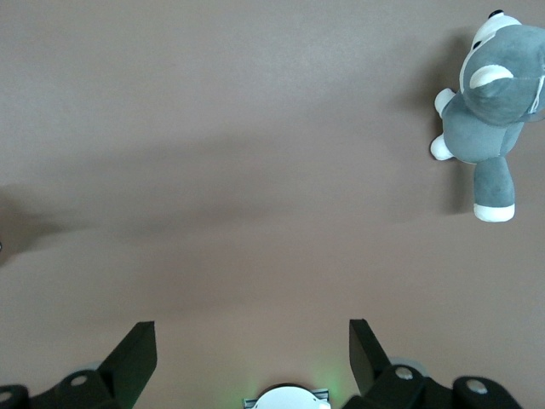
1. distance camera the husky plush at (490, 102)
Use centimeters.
Its depth is about 39.2 cm.
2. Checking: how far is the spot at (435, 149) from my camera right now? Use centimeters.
Roughly 53.2 cm.
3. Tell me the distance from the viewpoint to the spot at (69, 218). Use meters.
0.562 m.
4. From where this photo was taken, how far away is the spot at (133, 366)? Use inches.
4.9 in from the camera.
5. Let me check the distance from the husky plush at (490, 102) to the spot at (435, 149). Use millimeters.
My estimate is 143 mm.
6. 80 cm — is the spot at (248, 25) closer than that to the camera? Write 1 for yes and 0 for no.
1
